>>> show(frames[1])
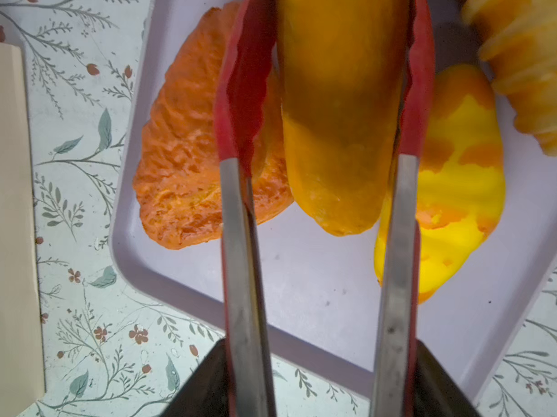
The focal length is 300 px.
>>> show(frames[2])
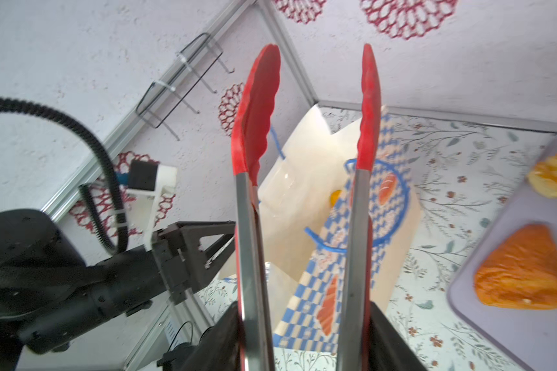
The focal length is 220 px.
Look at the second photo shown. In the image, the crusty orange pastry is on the right.
